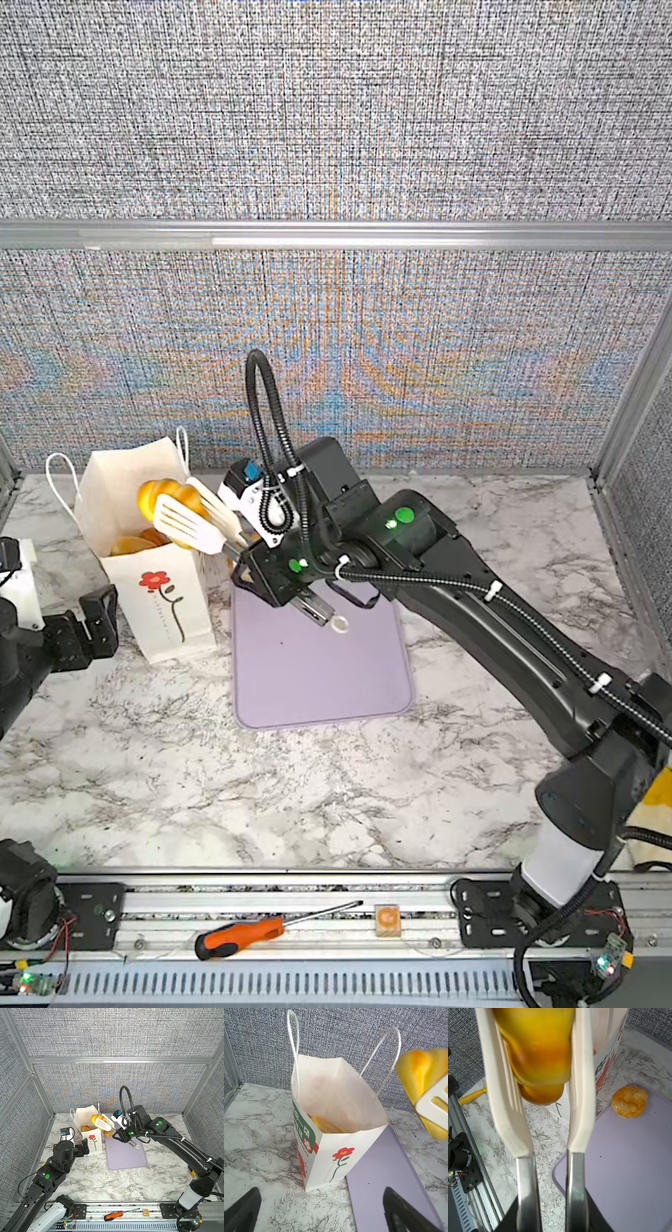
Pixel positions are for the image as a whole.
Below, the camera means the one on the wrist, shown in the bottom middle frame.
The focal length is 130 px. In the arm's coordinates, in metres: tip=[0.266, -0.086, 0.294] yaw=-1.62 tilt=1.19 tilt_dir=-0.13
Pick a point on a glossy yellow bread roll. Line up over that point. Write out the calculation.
Glossy yellow bread roll: at (417, 1072)
Spot straight below the gripper: (295, 1224)
Error right in the image ≈ 0.076 m
Error up in the image ≈ 0.081 m
Image right, in the arm's axes = (cos(yaw), sin(yaw)) = (cos(-1.62), sin(-1.62)) = (-0.049, -0.999)
Image up, in the arm's axes = (-sin(yaw), cos(yaw)) = (0.999, -0.049)
Move = error right × image right + error up × image up = 0.076 × (-0.049, -0.999) + 0.081 × (0.999, -0.049) = (0.077, -0.080) m
Goal = tip + move = (0.266, -0.086) + (0.077, -0.080) = (0.343, -0.166) m
Distance to move = √(0.077² + (-0.080)²) = 0.111 m
Lined up before the move (within 0.02 m)? 0.111 ≥ 0.02, so no
